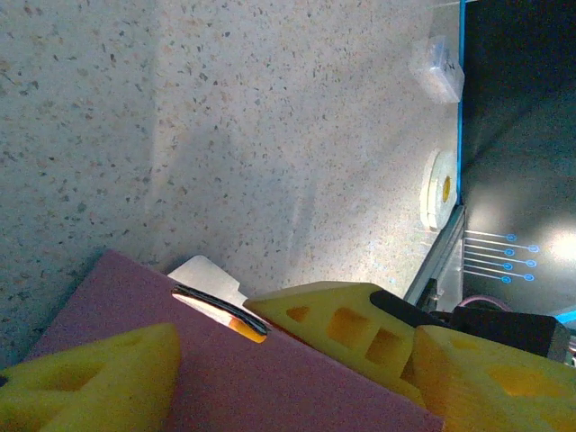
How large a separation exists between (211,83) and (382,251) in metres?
0.279

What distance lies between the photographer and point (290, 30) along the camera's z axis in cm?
21.7

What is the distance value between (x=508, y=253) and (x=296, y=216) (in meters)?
0.632

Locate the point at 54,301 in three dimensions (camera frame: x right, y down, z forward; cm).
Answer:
(-8.9, 3.3, 13.3)

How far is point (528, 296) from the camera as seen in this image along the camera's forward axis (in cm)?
71.8

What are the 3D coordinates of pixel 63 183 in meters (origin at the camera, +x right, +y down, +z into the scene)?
(-0.084, -0.012, 0.129)

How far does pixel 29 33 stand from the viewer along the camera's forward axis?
0.115 metres

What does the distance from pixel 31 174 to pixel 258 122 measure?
0.119 meters

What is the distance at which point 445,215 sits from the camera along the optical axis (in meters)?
0.556

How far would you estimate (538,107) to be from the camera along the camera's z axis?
0.553 metres

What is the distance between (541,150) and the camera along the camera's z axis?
1.902 feet

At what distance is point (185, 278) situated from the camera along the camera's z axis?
0.178 meters

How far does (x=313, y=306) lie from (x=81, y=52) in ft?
0.404

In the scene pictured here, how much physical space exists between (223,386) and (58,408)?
40 millimetres

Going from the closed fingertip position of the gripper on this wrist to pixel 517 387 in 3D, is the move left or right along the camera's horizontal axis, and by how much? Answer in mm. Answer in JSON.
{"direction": "right", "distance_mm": 45}

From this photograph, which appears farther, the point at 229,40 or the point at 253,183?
the point at 253,183

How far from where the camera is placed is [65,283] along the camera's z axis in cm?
13.5

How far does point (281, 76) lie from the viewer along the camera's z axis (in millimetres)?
217

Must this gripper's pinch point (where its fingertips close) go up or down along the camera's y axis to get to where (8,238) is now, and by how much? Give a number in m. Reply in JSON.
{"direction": "up", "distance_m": 0.027}

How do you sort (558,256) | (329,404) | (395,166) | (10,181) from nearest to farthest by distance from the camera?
(329,404), (10,181), (395,166), (558,256)

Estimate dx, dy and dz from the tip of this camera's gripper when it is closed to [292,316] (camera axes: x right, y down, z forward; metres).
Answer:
(0.000, -0.005, 0.007)

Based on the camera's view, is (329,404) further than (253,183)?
No

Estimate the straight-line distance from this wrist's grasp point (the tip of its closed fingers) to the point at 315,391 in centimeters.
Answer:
1.3

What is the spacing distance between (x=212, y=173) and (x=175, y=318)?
95 mm

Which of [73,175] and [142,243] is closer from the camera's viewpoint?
[73,175]

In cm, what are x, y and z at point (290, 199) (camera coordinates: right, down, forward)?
(0.2, -1.1, 24.2)

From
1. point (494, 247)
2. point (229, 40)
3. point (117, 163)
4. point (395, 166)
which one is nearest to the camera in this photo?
point (117, 163)
